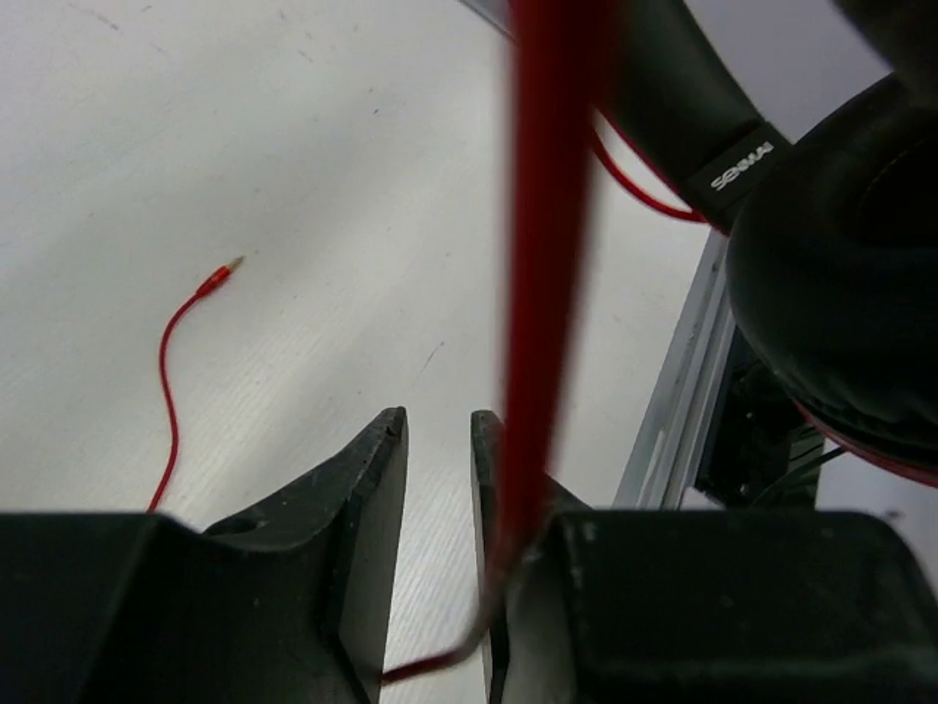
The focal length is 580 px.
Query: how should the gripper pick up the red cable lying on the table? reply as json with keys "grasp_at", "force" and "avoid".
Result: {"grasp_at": "the firm sleeve just behind the metal plug tip", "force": "gentle", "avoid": "yanking or sharply bending the thin cord"}
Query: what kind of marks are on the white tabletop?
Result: the white surface has small dark specks and short streaks scattered over it.
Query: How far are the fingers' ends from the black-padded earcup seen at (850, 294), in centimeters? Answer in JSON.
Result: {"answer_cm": 10}
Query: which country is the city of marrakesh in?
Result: morocco
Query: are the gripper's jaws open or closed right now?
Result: the gripper's jaws are open, with a gap between the two tips.
